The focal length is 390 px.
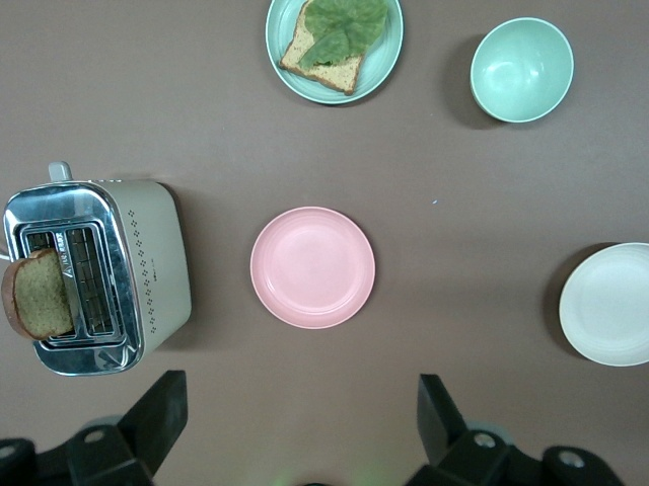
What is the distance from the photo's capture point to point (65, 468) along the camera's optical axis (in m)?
0.10

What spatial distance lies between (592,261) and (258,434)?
0.62 metres

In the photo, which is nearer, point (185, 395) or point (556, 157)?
point (185, 395)

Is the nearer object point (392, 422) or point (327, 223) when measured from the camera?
point (327, 223)

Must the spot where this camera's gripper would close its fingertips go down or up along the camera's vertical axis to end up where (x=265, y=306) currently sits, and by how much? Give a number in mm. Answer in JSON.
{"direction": "down", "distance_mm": 34}

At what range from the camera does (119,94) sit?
0.62 metres

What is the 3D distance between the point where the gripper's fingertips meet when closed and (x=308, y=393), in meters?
0.55

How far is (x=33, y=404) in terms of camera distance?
28.47 inches

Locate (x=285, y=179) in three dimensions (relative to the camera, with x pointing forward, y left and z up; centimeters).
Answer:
(62.5, 6.7, 10.8)

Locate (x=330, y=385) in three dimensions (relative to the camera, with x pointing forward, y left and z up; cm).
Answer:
(67.6, -0.4, -23.8)

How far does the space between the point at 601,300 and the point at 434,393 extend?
608 millimetres

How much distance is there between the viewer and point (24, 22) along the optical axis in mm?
614

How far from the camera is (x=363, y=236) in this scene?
624 mm

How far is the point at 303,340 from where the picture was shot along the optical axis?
2.188 ft

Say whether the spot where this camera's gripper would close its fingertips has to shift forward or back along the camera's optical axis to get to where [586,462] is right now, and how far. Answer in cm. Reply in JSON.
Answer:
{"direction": "back", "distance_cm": 7.1}

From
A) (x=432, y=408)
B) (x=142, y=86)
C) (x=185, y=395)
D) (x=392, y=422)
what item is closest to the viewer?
(x=432, y=408)

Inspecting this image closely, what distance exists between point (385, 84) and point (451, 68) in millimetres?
99

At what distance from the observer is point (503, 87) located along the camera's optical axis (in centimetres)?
56.7

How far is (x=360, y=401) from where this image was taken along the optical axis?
676 millimetres

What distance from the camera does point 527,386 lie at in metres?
0.65

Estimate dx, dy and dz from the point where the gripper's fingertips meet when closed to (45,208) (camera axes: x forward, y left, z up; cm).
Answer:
(31.3, 33.6, 11.0)

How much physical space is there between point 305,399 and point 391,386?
151 mm

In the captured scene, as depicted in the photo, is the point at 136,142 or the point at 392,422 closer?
the point at 136,142

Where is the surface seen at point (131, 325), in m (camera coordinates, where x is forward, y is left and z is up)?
(0.499, 0.251, -0.100)

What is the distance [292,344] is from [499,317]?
344 mm

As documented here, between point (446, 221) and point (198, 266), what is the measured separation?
413 mm

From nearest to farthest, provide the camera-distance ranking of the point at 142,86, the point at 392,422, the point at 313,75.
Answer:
the point at 313,75, the point at 142,86, the point at 392,422
